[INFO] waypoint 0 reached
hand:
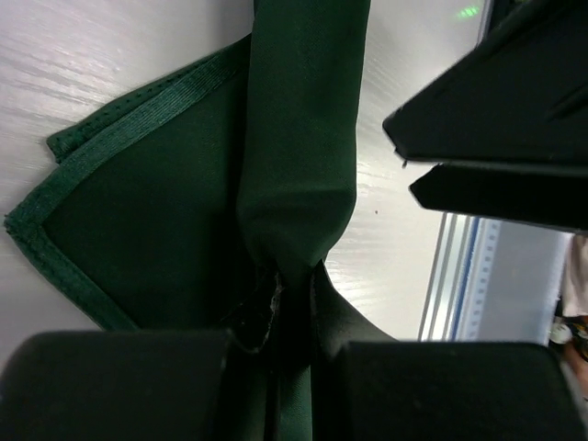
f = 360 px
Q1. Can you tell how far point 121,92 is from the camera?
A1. 104mm.

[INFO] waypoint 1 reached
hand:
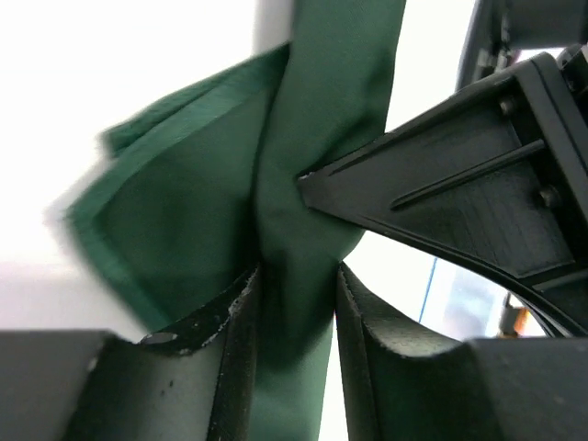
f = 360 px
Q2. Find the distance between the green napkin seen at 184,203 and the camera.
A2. 120mm.

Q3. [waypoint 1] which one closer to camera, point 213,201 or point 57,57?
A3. Point 57,57.

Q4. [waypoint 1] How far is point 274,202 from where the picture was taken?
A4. 142mm.

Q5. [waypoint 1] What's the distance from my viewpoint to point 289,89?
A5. 134mm.

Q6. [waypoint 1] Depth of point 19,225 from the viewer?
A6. 86mm.

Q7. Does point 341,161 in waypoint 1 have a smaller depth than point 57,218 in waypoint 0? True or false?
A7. False.

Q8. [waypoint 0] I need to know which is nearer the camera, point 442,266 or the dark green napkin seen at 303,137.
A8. The dark green napkin seen at 303,137.

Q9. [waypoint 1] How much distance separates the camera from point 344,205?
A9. 135mm.

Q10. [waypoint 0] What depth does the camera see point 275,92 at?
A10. 125mm.

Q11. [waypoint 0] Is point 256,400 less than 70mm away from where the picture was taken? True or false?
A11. True.

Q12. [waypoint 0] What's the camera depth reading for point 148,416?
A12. 30mm.

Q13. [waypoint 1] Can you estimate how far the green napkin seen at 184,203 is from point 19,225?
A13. 46mm.

